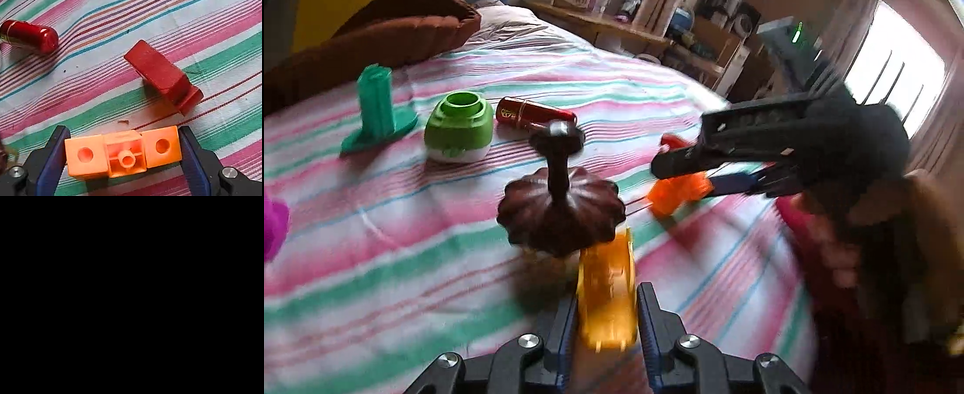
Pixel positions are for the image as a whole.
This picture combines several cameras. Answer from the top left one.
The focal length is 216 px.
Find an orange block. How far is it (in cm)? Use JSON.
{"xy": [124, 155], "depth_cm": 9.8}
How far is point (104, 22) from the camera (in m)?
0.171
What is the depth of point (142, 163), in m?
0.100
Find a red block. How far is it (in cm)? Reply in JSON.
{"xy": [164, 76], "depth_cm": 10.9}
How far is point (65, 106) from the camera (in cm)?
15.7
